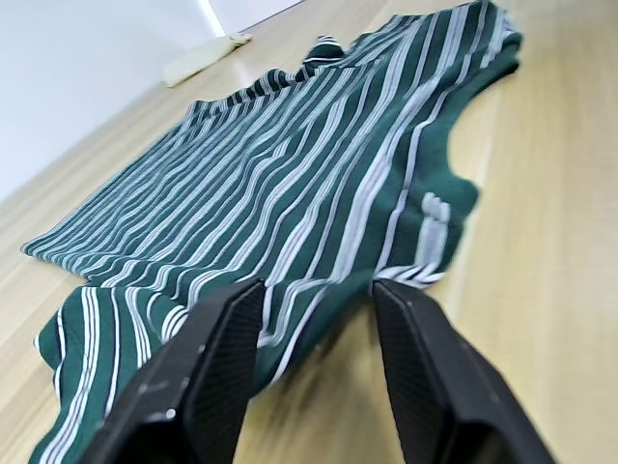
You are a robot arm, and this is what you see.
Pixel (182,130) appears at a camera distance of 40.4 cm.
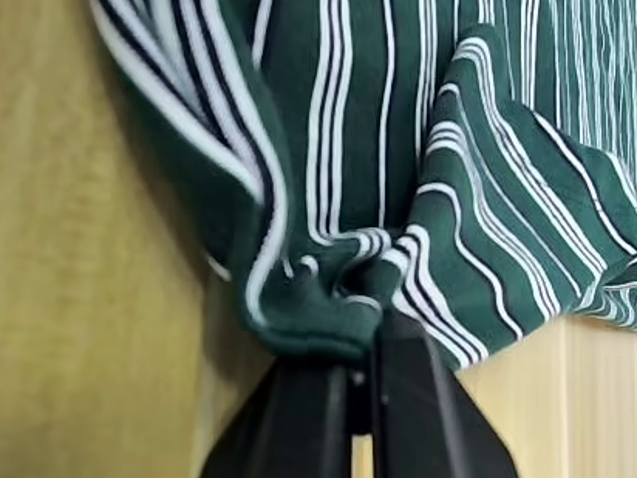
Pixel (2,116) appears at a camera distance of 8.2 cm.
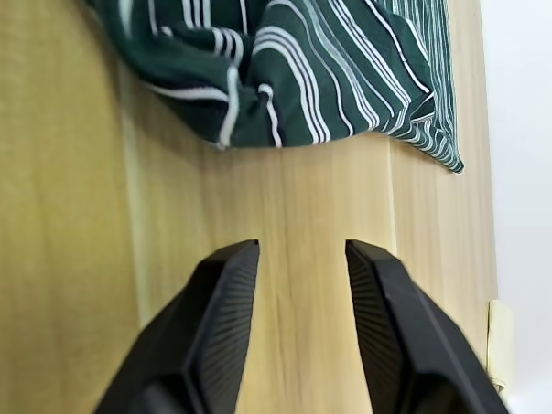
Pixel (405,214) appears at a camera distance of 26.0 cm.
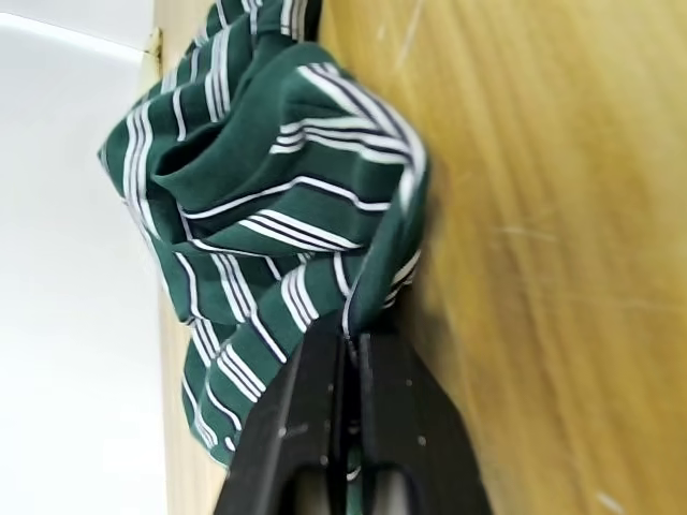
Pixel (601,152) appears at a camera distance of 6.9 cm.
